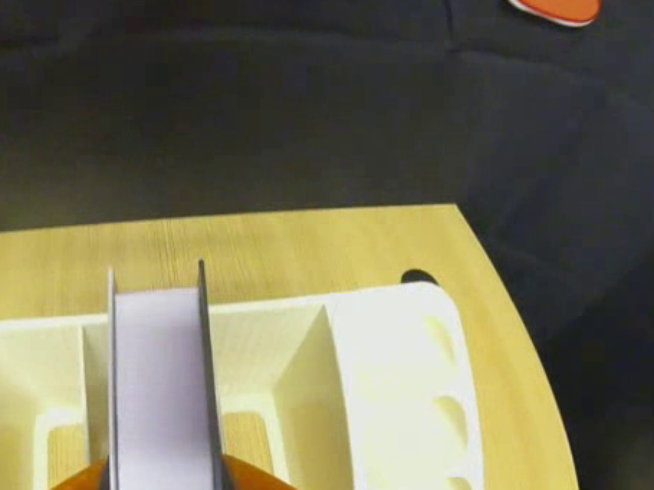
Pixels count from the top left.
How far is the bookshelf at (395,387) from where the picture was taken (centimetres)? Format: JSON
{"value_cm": 28.2}

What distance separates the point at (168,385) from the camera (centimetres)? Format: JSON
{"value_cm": 13.2}

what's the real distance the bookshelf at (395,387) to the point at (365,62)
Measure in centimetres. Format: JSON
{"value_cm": 25.9}

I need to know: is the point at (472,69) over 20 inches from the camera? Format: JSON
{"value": false}

